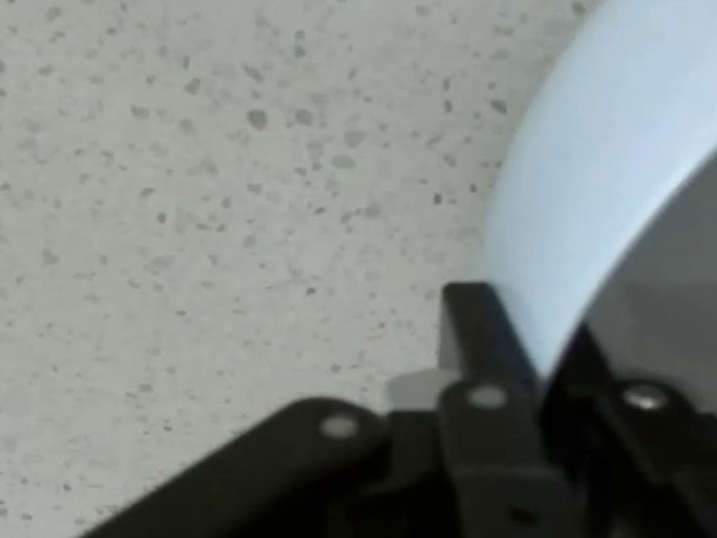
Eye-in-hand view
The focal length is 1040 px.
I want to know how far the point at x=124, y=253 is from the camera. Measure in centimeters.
22.5 cm

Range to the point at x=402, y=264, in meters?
0.230 m

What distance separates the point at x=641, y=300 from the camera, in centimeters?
21.1 cm

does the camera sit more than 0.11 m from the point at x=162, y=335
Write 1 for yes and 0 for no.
1

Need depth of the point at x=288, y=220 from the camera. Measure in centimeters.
22.2 cm

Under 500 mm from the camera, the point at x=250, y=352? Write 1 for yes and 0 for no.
1

